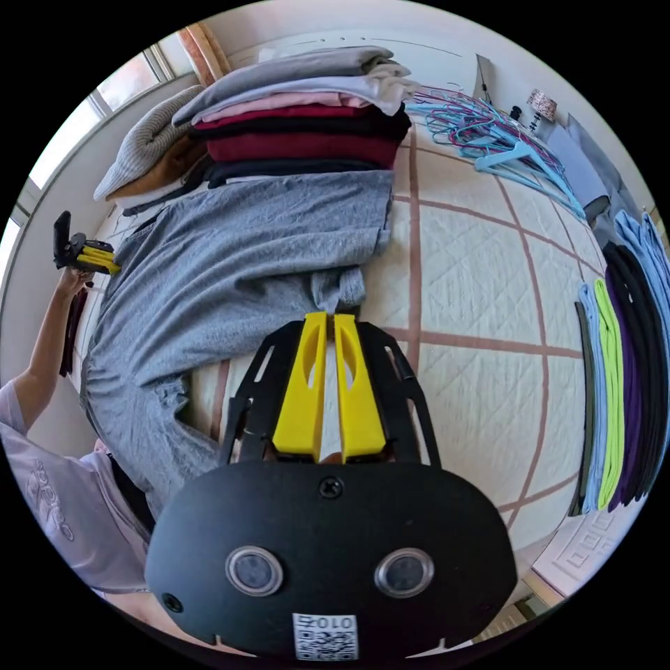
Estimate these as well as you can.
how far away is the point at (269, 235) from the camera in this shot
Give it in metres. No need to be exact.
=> 0.21 m.
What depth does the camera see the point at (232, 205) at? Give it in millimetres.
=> 227 mm.
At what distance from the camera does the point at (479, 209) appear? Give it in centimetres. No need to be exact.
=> 20 cm.
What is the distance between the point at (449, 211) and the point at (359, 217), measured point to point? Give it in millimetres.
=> 129 mm.
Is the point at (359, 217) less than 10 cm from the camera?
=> No.
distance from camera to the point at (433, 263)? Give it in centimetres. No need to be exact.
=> 19 cm.
